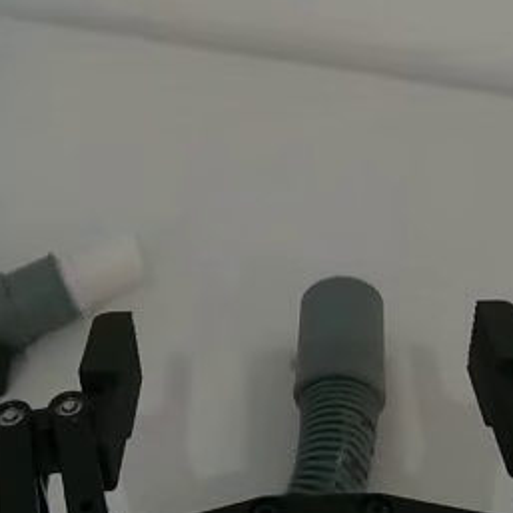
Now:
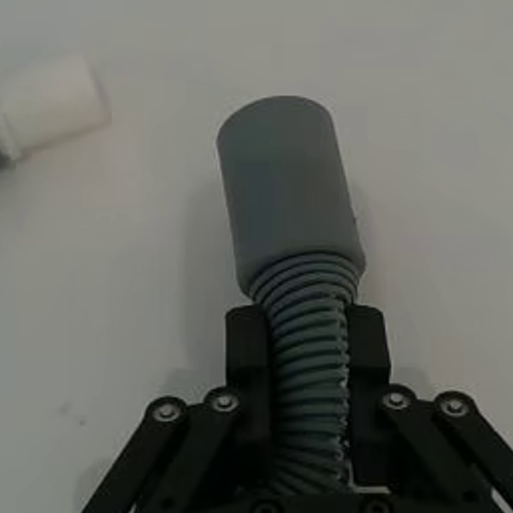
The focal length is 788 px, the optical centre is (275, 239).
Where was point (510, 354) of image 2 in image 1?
[459, 460]
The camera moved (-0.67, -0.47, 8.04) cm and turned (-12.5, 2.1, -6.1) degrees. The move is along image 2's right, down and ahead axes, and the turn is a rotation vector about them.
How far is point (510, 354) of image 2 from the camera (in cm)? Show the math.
In image 1: (459, 460)
Lens distortion: small
With the camera's turn undone = (459, 460) rotated by (12.5, -2.1, 6.1) degrees = (408, 298)
Shift in x = 408 − 510 = -102 px
Pixels from centre = 408 − 275 = 133 px
Depth = (focal length × move right − pixels from centre × move ahead) ÷ shift = (788 × (-0.67) − 133 × 8.04) ÷ (-102) = (-527.96 − 1069.32) ÷ (-102) = -1597.28 ÷ (-102) = 15.7 cm
